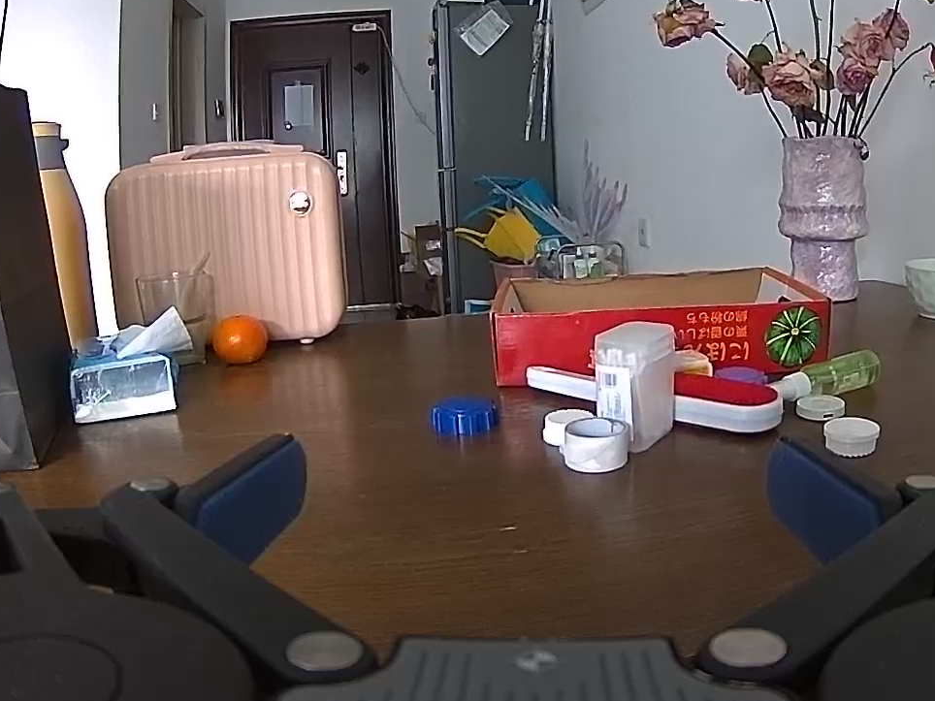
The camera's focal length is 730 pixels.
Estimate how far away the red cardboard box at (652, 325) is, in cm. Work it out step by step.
True span ≈ 32.0 cm
Opposite edges: (492, 332), (830, 318)
Span in pixels = √((830 − 492)² + (332 − 318)²) = 338 px
Distance from the camera = focal length × true span / span in pixels = 730 × 32.0 / 338 = 69.1 cm
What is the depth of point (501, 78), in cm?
339.1
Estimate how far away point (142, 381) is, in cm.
57.9
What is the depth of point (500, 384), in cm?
66.2
